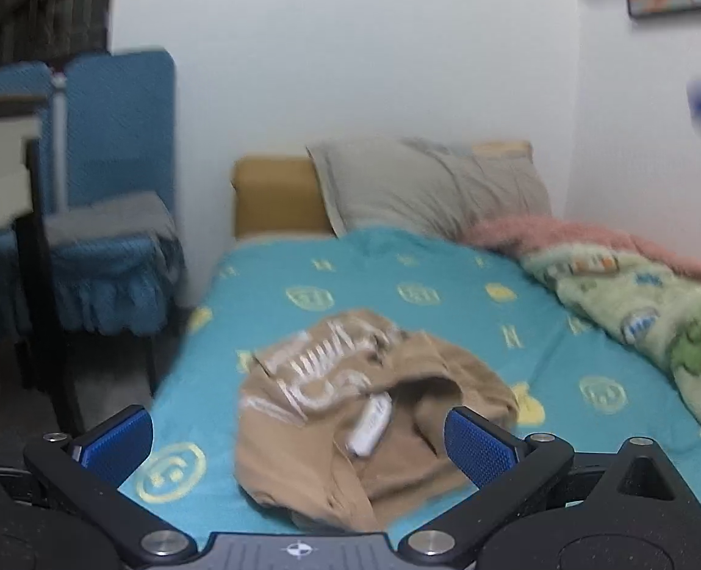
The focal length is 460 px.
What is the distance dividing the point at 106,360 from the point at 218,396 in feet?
2.967

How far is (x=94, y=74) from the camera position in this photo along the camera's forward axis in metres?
1.092

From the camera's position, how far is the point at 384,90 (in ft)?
4.128

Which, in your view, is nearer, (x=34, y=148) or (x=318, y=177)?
(x=34, y=148)

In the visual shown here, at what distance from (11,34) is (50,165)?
58.7 cm

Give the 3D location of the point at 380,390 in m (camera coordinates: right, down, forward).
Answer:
(0.027, 0.092, 0.391)

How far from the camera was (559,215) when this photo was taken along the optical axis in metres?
1.470

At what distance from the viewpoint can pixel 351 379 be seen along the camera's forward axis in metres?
0.409

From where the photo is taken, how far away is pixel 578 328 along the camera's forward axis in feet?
2.480

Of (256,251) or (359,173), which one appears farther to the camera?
(359,173)

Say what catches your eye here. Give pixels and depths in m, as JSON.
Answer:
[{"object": "green cartoon blanket", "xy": [675, 334], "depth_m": 0.590}, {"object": "crumpled tan garment", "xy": [357, 419], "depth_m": 0.378}, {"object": "grey pillow", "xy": [431, 187], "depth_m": 1.149}, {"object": "teal smiley bedsheet", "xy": [418, 297], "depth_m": 0.812}]

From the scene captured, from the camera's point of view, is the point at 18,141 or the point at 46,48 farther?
the point at 46,48

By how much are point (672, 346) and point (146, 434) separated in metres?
0.745

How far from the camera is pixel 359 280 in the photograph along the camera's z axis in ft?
2.818

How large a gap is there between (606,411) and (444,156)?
0.842 m

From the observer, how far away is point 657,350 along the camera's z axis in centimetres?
61.8

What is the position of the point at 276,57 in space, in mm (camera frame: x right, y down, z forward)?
(-201, -665, 1192)

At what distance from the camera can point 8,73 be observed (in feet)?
3.344
